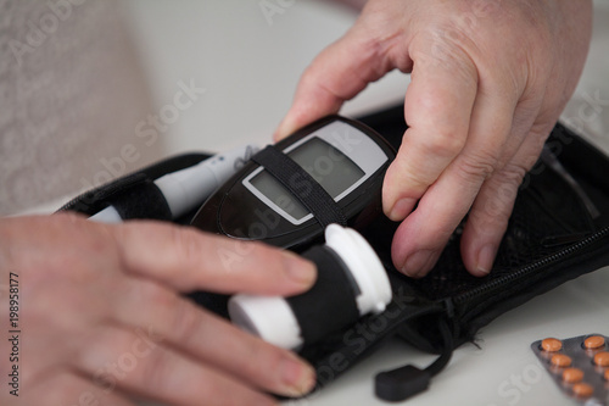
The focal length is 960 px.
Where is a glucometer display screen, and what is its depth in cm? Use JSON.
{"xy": [318, 168], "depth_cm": 41.7}
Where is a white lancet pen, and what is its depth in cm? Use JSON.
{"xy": [191, 183], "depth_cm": 43.7}
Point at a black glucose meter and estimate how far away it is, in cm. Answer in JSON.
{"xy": [303, 187], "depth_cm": 40.6}
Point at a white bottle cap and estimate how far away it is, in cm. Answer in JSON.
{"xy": [361, 267], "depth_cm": 35.0}
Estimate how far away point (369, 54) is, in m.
0.479
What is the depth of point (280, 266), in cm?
34.5
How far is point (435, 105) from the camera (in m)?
0.405
